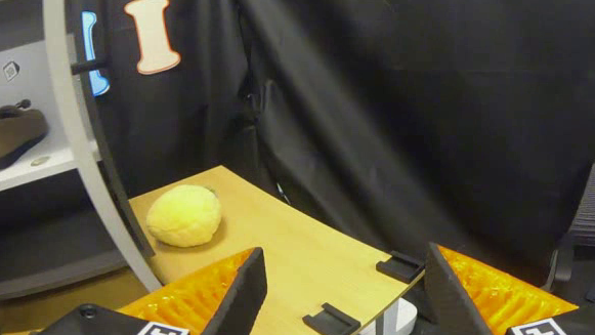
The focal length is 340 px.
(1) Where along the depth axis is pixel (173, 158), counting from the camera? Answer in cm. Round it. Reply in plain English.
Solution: The estimated depth of pixel (173, 158) from the camera is 118 centimetres.
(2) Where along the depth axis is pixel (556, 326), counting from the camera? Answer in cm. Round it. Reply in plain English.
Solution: The estimated depth of pixel (556, 326) from the camera is 6 centimetres.
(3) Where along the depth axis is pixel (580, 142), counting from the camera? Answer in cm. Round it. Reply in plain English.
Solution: The estimated depth of pixel (580, 142) from the camera is 57 centimetres.
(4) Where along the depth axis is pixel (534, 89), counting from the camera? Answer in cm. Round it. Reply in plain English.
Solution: The estimated depth of pixel (534, 89) from the camera is 59 centimetres.
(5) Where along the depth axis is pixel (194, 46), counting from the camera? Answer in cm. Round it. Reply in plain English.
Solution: The estimated depth of pixel (194, 46) from the camera is 113 centimetres.
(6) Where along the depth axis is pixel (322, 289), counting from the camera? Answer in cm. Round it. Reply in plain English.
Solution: The estimated depth of pixel (322, 289) from the camera is 59 centimetres.
